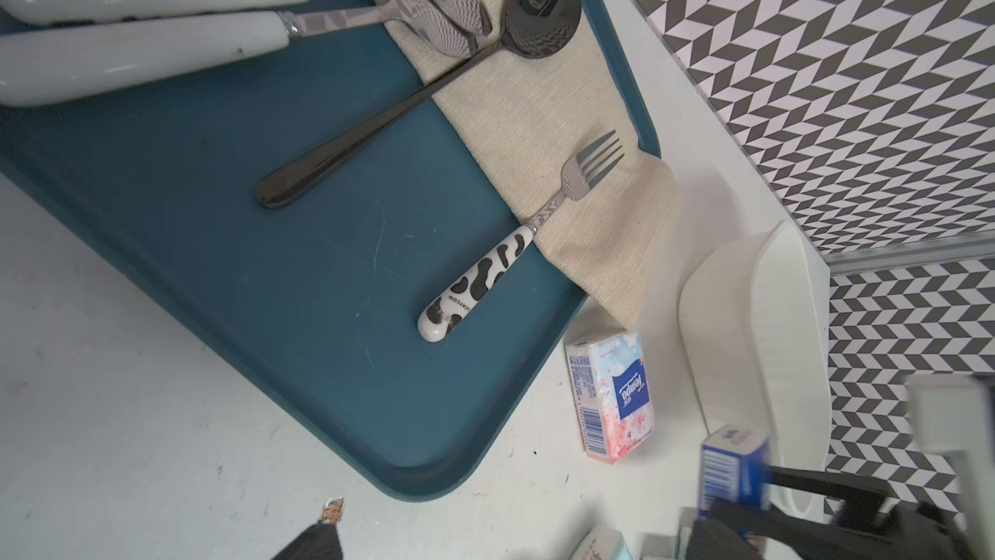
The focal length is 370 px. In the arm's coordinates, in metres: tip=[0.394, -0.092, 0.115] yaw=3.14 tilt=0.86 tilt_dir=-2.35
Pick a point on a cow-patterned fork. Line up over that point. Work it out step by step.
Cow-patterned fork: pixel (588, 167)
Where the gripper would land: (367, 456)
Gap right in the image ≈ 0.137 m
Gap up in the image ≈ 0.155 m
Image right, in the arm's axes = (cos(yaw), sin(yaw)) = (cos(3.14), sin(3.14)) = (-1.000, 0.002)
Image up, in the arm's axes = (-sin(yaw), cos(yaw)) = (-0.002, -1.000)
Move = gap right × image right + gap up × image up = 0.137 × (-1.000, 0.002) + 0.155 × (-0.002, -1.000) = (-0.137, -0.155) m
Target = tip + move = (0.394, -0.092) + (-0.137, -0.155) = (0.257, -0.247) m
Distance to move = √((-0.137)² + (-0.155)²) = 0.207 m
Lined up to begin with (within 0.02 m)? 0.207 ≥ 0.02, so no
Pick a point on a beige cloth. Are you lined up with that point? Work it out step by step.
Beige cloth: pixel (525, 110)
Where the gripper would land: (367, 456)
Gap right in the image ≈ 0.085 m
Gap up in the image ≈ 0.175 m
Image right, in the arm's axes = (cos(yaw), sin(yaw)) = (cos(3.14), sin(3.14)) = (-1.000, 0.002)
Image up, in the arm's axes = (-sin(yaw), cos(yaw)) = (-0.002, -1.000)
Move = gap right × image right + gap up × image up = 0.085 × (-1.000, 0.002) + 0.175 × (-0.002, -1.000) = (-0.085, -0.175) m
Target = tip + move = (0.394, -0.092) + (-0.085, -0.175) = (0.309, -0.267) m
Distance to move = √((-0.085)² + (-0.175)²) = 0.195 m
Lined up (within 0.02 m)? 0.195 ≥ 0.02, so no
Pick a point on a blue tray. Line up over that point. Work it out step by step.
Blue tray: pixel (304, 287)
Where the gripper would land: (367, 456)
Gap right in the image ≈ -0.026 m
Gap up in the image ≈ 0.067 m
Image right, in the arm's axes = (cos(yaw), sin(yaw)) = (cos(3.14), sin(3.14)) = (-1.000, 0.002)
Image up, in the arm's axes = (-sin(yaw), cos(yaw)) = (-0.002, -1.000)
Move = gap right × image right + gap up × image up = -0.026 × (-1.000, 0.002) + 0.067 × (-0.002, -1.000) = (0.026, -0.067) m
Target = tip + move = (0.394, -0.092) + (0.026, -0.067) = (0.420, -0.159) m
Distance to move = √(0.026² + (-0.067)²) = 0.072 m
Lined up to begin with (within 0.02 m)? 0.072 ≥ 0.02, so no
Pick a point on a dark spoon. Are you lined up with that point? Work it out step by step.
Dark spoon: pixel (543, 4)
Where the gripper would land: (367, 456)
Gap right in the image ≈ 0.084 m
Gap up in the image ≈ 0.225 m
Image right, in the arm's axes = (cos(yaw), sin(yaw)) = (cos(3.14), sin(3.14)) = (-1.000, 0.002)
Image up, in the arm's axes = (-sin(yaw), cos(yaw)) = (-0.002, -1.000)
Move = gap right × image right + gap up × image up = 0.084 × (-1.000, 0.002) + 0.225 × (-0.002, -1.000) = (-0.084, -0.225) m
Target = tip + move = (0.394, -0.092) + (-0.084, -0.225) = (0.310, -0.317) m
Distance to move = √((-0.084)² + (-0.225)²) = 0.240 m
Lined up (within 0.02 m)? 0.240 ≥ 0.02, so no
